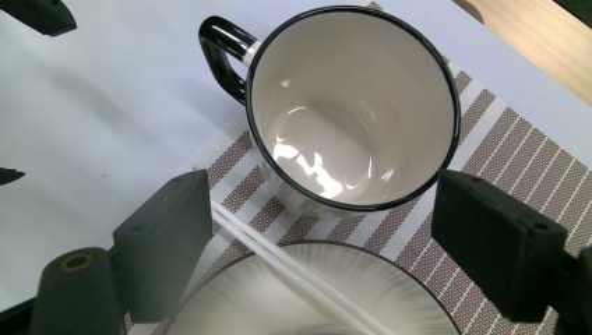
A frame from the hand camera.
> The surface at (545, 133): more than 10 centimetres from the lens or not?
Yes
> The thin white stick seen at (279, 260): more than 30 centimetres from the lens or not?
No
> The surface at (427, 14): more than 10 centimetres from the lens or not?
Yes
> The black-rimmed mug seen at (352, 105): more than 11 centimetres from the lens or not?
Yes
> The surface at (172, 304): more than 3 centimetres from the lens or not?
Yes
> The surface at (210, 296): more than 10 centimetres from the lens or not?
Yes
